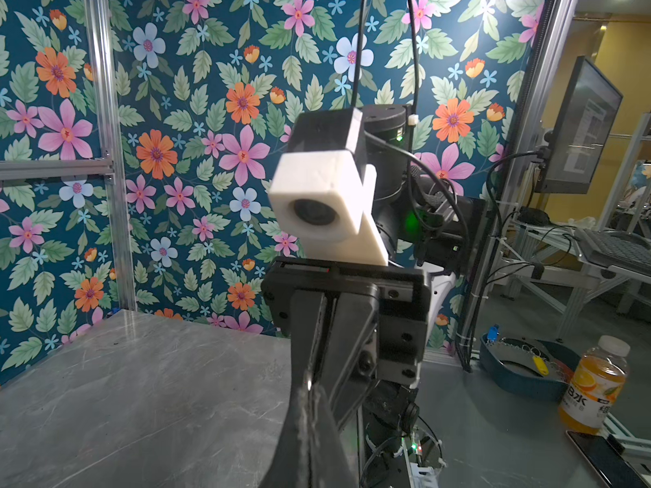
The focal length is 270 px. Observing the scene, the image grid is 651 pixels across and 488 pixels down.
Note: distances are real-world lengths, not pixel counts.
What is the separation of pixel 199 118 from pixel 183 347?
1.804 ft

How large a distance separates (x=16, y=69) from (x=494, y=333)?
1236 mm

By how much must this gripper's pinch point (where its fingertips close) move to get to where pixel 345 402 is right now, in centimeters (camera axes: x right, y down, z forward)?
(1.5, 1.8, 3.4)

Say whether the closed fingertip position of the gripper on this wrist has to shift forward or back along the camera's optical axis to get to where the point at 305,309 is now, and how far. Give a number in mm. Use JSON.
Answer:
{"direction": "forward", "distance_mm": 62}

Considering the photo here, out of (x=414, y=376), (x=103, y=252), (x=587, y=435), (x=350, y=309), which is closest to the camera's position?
(x=350, y=309)

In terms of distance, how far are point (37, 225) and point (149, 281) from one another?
312mm

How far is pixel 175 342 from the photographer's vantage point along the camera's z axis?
0.691 meters

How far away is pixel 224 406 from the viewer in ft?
1.775

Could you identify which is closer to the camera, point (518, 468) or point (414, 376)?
point (414, 376)

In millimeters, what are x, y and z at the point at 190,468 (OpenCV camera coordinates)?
(-220, 343, 428)

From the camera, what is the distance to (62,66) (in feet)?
1.892

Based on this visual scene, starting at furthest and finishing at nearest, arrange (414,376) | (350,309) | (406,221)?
1. (406,221)
2. (414,376)
3. (350,309)

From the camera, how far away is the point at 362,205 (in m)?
0.124

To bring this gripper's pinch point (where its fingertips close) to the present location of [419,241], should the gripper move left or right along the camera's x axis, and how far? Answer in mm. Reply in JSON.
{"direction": "right", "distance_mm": 99}

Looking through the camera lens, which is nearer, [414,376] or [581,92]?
[414,376]

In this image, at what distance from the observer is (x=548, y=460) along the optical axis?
53.5cm

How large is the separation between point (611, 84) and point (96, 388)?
1.177 meters

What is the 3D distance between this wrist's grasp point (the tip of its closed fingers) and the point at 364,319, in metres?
0.059

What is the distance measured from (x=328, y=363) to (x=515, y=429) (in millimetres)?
678

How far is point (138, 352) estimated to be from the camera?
641 mm

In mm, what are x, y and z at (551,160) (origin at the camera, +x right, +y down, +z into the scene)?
(403, -138, 513)

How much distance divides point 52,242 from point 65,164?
17.2cm

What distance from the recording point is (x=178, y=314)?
853mm

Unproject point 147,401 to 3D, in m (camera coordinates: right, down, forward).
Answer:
(-0.358, 0.297, 0.524)

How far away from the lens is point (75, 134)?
2.044 ft

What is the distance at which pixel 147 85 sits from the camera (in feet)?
2.217

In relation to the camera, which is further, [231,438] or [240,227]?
[240,227]
